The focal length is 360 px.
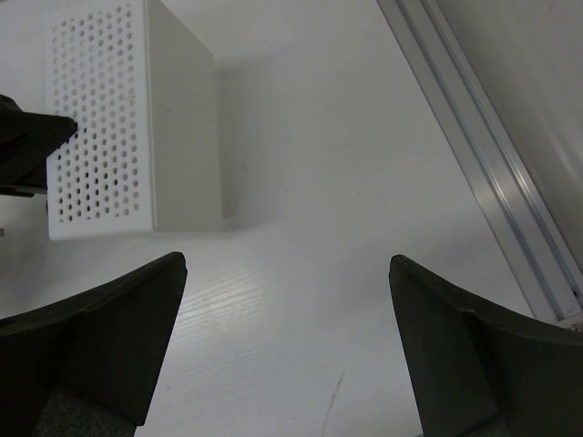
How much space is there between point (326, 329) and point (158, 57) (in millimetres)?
309

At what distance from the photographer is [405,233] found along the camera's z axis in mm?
402

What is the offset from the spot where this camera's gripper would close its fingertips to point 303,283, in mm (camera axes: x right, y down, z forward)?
(11, 57, 251)

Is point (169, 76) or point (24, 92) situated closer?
point (169, 76)

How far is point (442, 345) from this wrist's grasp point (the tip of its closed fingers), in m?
0.072

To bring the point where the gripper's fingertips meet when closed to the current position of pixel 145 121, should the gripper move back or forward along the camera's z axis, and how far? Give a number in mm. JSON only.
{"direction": "forward", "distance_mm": 127}

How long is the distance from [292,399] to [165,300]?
0.999ft

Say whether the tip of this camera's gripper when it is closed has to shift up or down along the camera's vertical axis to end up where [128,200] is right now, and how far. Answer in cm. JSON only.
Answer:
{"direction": "up", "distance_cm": 3.1}

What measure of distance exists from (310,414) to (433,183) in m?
0.288

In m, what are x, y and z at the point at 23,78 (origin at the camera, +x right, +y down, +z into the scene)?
(-0.365, -0.181, 0.467)

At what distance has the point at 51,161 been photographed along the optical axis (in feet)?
0.962

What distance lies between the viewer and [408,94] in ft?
1.412

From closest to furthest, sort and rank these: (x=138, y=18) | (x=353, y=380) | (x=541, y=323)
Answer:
1. (x=541, y=323)
2. (x=138, y=18)
3. (x=353, y=380)

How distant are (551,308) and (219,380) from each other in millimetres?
367

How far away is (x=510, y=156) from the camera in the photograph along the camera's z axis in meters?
0.410

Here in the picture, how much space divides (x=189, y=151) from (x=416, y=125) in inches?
10.30

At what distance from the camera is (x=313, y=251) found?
40.5 cm

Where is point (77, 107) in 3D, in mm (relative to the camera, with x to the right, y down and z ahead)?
(-181, -88, 289)

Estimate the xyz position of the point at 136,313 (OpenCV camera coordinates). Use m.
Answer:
(-0.049, 0.029, 0.105)

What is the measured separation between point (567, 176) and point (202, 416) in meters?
0.478

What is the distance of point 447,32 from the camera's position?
0.442 m

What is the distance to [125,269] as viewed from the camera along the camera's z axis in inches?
16.36

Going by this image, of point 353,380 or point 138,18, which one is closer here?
point 138,18

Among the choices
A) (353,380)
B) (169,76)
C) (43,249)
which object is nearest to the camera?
(169,76)

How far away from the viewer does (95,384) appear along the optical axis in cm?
8.5

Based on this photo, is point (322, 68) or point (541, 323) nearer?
point (541, 323)

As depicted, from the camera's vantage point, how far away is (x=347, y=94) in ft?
1.427
